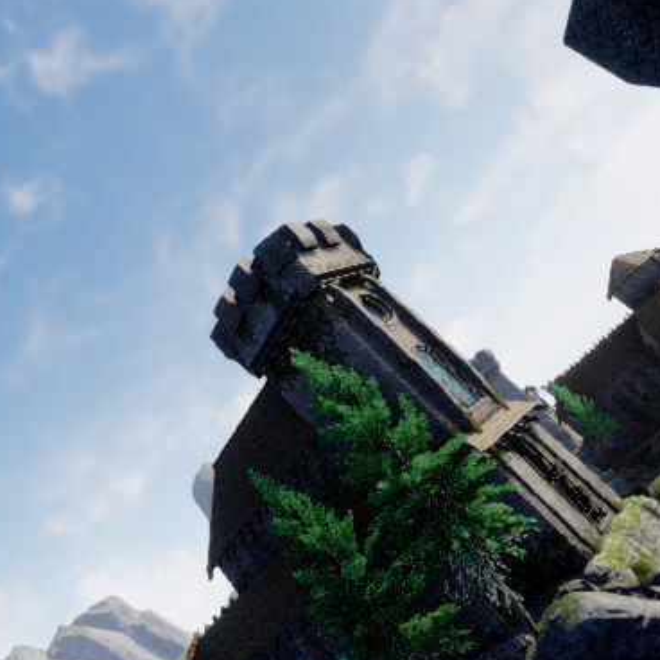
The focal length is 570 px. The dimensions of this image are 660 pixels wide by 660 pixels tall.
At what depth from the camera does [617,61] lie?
8969mm

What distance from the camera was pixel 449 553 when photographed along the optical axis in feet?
70.8

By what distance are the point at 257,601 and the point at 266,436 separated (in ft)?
32.0

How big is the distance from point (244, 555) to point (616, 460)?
41540mm

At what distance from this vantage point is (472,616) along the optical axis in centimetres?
2393

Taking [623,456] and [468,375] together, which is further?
[623,456]

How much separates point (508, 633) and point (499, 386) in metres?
62.1

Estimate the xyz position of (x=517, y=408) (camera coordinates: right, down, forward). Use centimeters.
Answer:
(895, 393, 2998)

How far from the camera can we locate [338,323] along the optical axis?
2853 cm

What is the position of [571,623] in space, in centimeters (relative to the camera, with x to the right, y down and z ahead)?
(749, 937, 1919)

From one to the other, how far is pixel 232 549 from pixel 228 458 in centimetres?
615

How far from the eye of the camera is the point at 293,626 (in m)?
30.1

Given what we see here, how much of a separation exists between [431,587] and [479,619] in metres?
2.13

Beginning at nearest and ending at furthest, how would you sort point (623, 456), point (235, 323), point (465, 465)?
point (465, 465), point (235, 323), point (623, 456)

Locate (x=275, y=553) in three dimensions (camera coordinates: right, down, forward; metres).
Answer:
(-3.34, 13.21, 33.07)

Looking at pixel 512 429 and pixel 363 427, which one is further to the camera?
pixel 512 429

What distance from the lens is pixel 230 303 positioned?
101ft

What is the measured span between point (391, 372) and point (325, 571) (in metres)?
9.48

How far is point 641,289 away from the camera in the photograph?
60.3 meters

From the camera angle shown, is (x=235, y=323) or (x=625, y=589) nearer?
(x=625, y=589)

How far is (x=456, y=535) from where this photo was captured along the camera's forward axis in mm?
19258

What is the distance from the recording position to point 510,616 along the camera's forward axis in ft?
78.1

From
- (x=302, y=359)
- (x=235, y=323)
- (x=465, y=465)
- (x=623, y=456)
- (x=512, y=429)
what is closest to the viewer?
(x=465, y=465)
